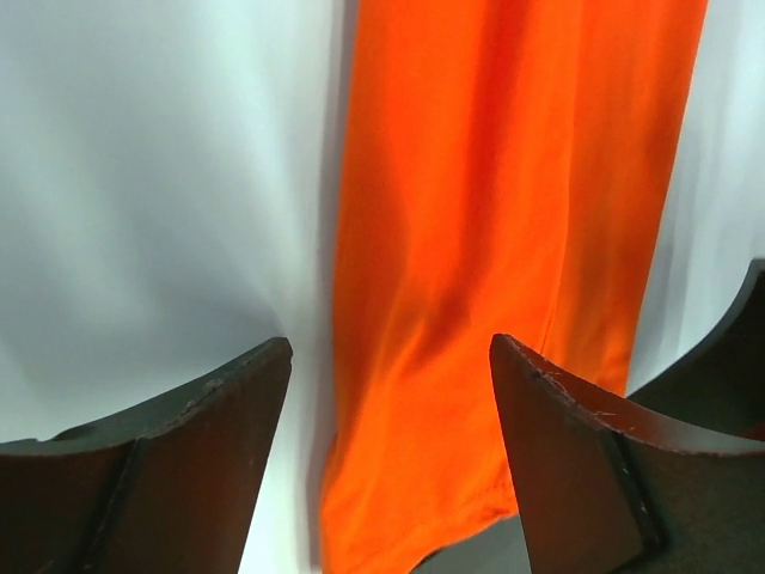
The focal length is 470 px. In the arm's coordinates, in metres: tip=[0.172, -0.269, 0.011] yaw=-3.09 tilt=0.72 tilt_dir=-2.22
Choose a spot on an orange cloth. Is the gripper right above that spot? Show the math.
Orange cloth: at (514, 126)
Where the gripper would land: (374, 333)
Gap right in the picture ≈ 0.052 m
Gap up in the picture ≈ 0.062 m
Picture right, in the arm's axes = (cos(yaw), sin(yaw)) = (cos(-3.09), sin(-3.09)) = (-0.999, -0.052)
Picture up, in the arm's axes = (-sin(yaw), cos(yaw)) = (0.052, -0.999)
Move = gap right * picture right + gap up * picture up = 0.052 * (-0.999, -0.052) + 0.062 * (0.052, -0.999) = (-0.049, -0.065) m
New position = tip + move = (0.172, -0.269) + (-0.049, -0.065) = (0.123, -0.334) m
Distance to move = sqrt((-0.049)^2 + (-0.065)^2) = 0.081 m
Lined up (within 0.02 m)? 0.081 >= 0.02, so no
